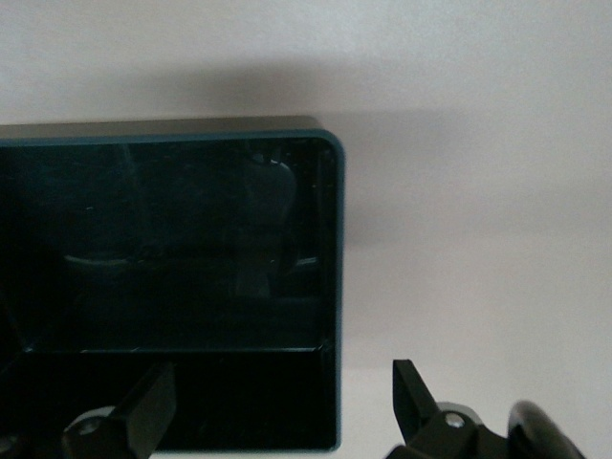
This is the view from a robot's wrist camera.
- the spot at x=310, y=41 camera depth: 25.3 cm.
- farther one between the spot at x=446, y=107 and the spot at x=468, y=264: The spot at x=468, y=264.
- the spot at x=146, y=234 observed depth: 31.7 cm.
